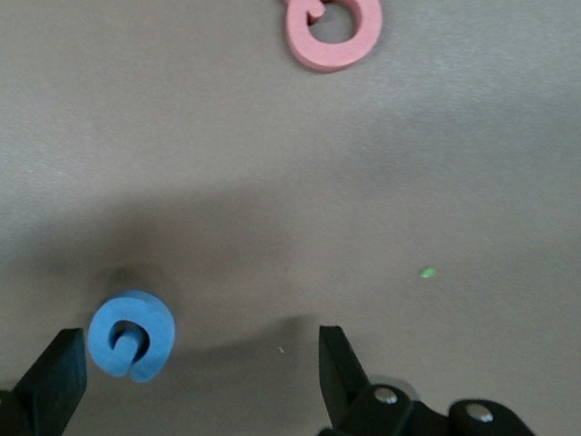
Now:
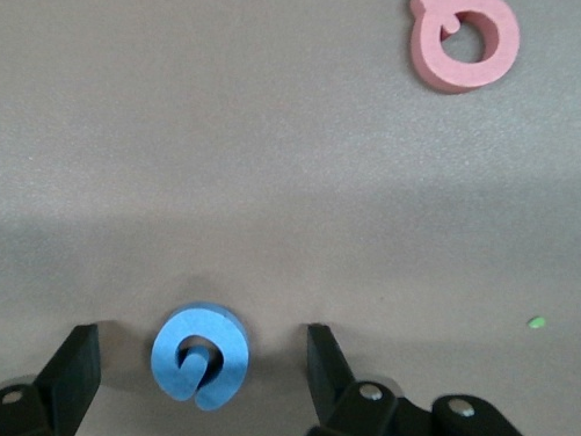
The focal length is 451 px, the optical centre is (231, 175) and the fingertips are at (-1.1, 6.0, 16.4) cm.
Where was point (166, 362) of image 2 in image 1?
[101, 346]
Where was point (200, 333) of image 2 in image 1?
[126, 318]
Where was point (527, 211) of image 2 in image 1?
[408, 173]
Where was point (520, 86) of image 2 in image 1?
[392, 56]
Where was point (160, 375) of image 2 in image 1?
[97, 357]
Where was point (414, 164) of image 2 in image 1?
[303, 142]
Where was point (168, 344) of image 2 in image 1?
[100, 331]
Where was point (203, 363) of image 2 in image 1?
[133, 343]
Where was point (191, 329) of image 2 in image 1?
[118, 315]
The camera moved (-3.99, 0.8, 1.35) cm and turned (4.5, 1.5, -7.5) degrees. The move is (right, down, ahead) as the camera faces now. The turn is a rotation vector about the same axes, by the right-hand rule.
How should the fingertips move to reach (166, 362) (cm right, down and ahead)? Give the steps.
Same point in image 1: (101, 346)
Lens distortion: small
With the camera's turn undone = (101, 346) rotated by (-4.5, -1.5, 7.5) degrees = (59, 369)
Parallax in x = 59 - 166 = -107 px
Pixels from centre = 59 - 231 = -172 px
Depth = (focal length * move right - pixels from centre * move ahead) / parallax = (451 * (-3.99) - (-172) * 1.35) / (-107) = (-1799.49 - (-232.2)) / (-107) = -1567.29 / (-107) = 14.6 cm
Right of the camera = (x - centre x) * depth / focal length = (166 - 231) * 14.6 / 451 = -2.1 cm
Down from the camera = (y - centre y) * depth / focal length = (362 - 175) * 14.6 / 451 = 6.1 cm
From the fingertips = (right, down, depth) - fingertips = (-2.1, 6.1, 14.6) - (-1.1, 6.0, 16.4) = (-1.0, 0.1, -1.8) cm
Would the fingertips close on that exact spot? yes
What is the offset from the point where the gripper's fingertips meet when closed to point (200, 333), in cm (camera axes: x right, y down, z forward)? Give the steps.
Same point in image 1: (126, 318)
Lens distortion: small
With the camera's turn undone = (126, 318) rotated by (-4.5, -1.5, 7.5) degrees = (90, 343)
Parallax in x = 90 - 200 = -110 px
Pixels from centre = 90 - 231 = -141 px
Depth = (focal length * move right - pixels from centre * move ahead) / parallax = (451 * (-3.99) - (-141) * 1.35) / (-110) = (-1799.49 - (-190.35)) / (-110) = -1609.14 / (-110) = 14.6 cm
Right of the camera = (x - centre x) * depth / focal length = (200 - 231) * 14.6 / 451 = -1.0 cm
Down from the camera = (y - centre y) * depth / focal length = (333 - 175) * 14.6 / 451 = 5.1 cm
From the fingertips = (right, down, depth) - fingertips = (-1.0, 5.1, 14.6) - (-1.1, 6.0, 16.4) = (0.1, -0.9, -1.8) cm
Would the fingertips close on that exact spot? maybe
